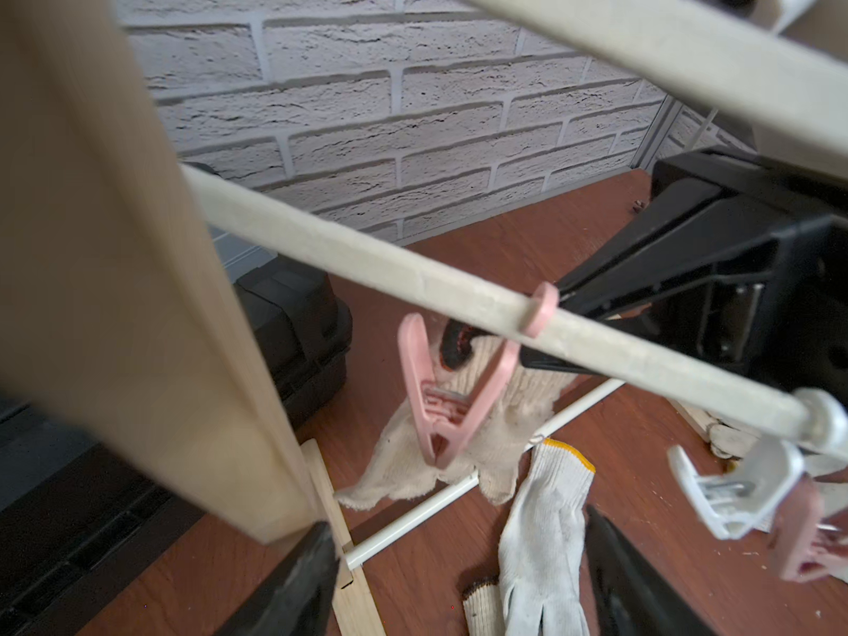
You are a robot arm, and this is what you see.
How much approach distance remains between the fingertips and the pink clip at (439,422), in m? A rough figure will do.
About 0.03 metres.
